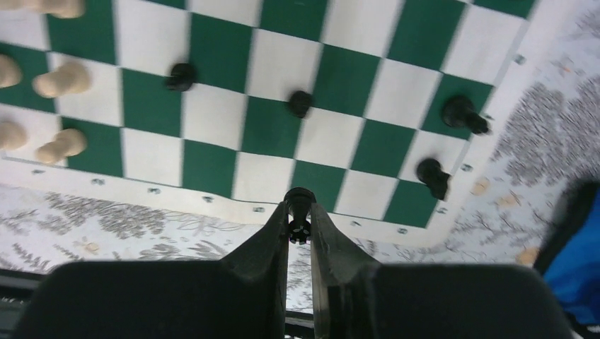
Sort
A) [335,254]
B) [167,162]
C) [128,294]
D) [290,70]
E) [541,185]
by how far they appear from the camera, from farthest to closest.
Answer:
[541,185]
[167,162]
[290,70]
[335,254]
[128,294]

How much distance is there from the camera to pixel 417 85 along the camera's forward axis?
0.605 feet

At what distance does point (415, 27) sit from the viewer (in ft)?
0.56

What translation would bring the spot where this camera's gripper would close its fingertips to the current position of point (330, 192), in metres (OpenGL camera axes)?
(0.021, 0.004, -0.068)

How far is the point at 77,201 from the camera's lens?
0.21 metres

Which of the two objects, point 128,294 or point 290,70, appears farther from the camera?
point 290,70

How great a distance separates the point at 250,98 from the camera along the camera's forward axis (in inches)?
7.23

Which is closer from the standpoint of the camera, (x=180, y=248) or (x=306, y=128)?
(x=306, y=128)

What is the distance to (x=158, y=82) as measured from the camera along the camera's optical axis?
0.583ft

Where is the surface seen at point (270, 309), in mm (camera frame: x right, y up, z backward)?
(-5, -23, -52)

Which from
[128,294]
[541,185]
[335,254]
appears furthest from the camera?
[541,185]

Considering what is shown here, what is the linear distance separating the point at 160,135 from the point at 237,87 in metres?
0.06

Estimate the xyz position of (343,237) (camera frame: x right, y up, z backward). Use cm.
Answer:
(1.3, -2.1, -9.9)

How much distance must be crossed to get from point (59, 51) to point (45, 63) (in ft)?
0.04

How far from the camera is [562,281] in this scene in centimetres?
26.2

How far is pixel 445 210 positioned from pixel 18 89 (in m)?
0.29

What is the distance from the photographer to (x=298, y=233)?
0.13 m

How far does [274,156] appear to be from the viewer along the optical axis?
20.2 centimetres

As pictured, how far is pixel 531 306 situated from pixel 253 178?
18.7cm

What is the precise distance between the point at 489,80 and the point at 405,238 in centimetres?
12.6

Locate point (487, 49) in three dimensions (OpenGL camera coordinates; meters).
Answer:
(0.107, 0.072, -0.176)

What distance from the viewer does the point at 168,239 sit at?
233mm

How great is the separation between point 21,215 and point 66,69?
0.12 metres

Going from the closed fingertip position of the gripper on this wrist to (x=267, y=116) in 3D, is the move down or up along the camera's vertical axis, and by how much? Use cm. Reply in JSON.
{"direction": "up", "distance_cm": 5.3}

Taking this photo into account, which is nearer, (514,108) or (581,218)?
(514,108)

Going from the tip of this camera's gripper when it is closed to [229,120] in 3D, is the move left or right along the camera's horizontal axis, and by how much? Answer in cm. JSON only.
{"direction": "left", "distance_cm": 4.5}

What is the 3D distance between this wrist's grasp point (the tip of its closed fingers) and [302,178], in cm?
6.3
